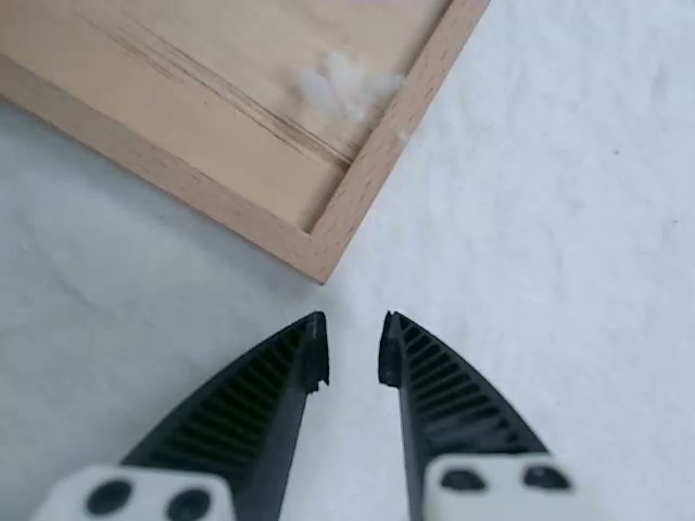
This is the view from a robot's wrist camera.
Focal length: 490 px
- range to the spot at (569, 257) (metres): 0.157
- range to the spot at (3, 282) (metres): 0.122
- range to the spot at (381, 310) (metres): 0.144
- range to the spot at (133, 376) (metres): 0.128
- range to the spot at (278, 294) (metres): 0.137
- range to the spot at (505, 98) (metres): 0.155
